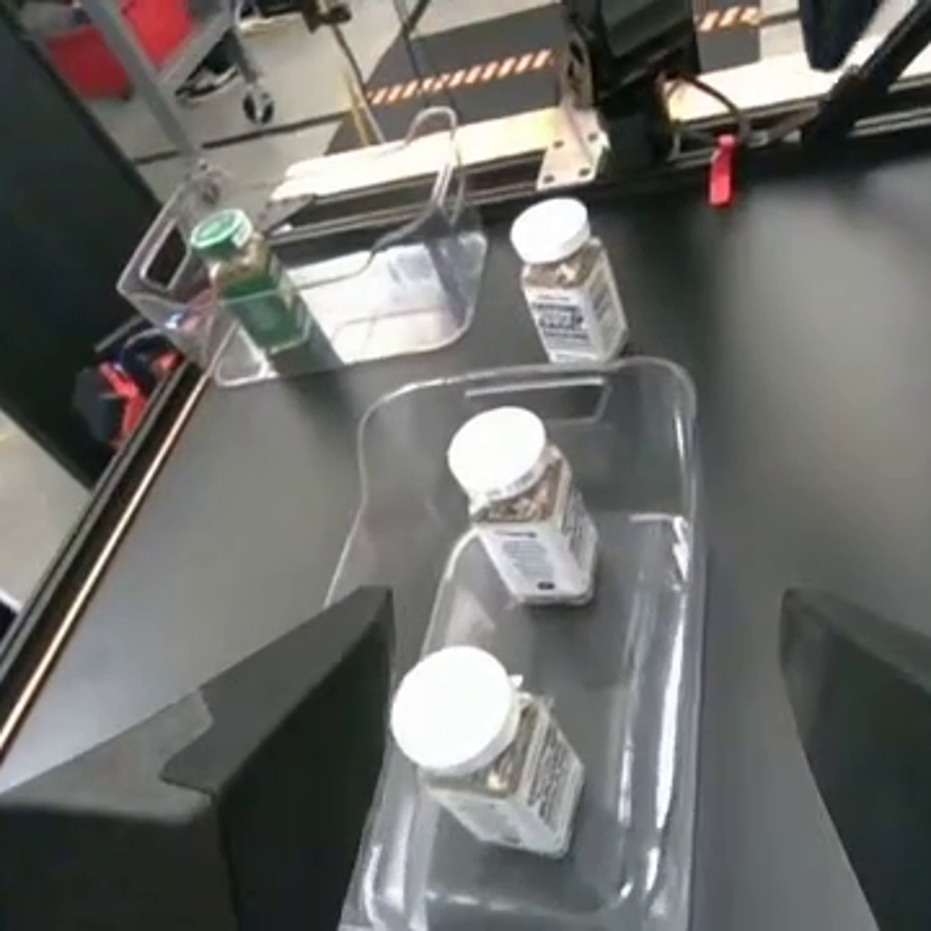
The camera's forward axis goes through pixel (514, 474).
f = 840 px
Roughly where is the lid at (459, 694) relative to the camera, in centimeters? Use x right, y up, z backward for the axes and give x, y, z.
[-2.0, -8.0, -30.2]
